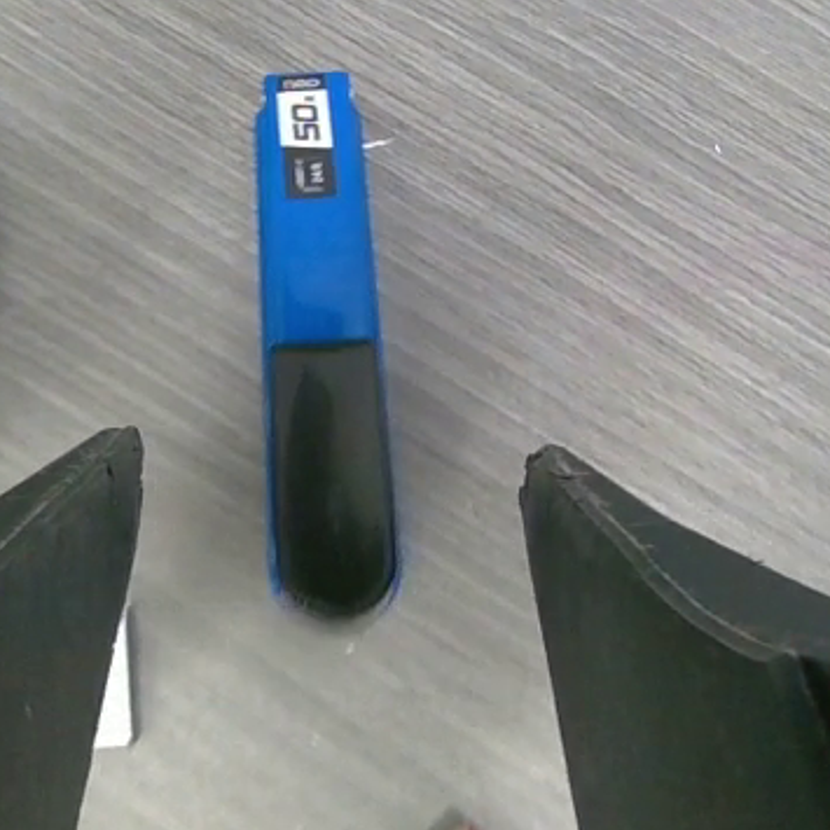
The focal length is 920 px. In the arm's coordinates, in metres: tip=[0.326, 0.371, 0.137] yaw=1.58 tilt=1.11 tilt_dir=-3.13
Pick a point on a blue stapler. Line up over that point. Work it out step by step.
Blue stapler: at (333, 534)
Going straight down, the gripper lands at: (335, 491)
Offset right in the image ≈ -0.001 m
Offset up in the image ≈ -0.009 m
Image right, in the arm's axes = (cos(yaw), sin(yaw)) = (cos(1.58), sin(1.58)) = (-0.009, 1.000)
Image up, in the arm's axes = (-sin(yaw), cos(yaw)) = (-1.000, -0.009)
Move = offset right × image right + offset up × image up = -0.001 × (-0.009, 1.000) + (-0.009) × (-1.000, -0.009) = (0.009, -0.001) m
Goal = tip + move = (0.326, 0.371) + (0.009, -0.001) = (0.335, 0.370) m
Length of the move = √(0.009² + (-0.001)²) = 0.009 m
Lined up already (within 0.02 m)? 0.009 < 0.02, so yes
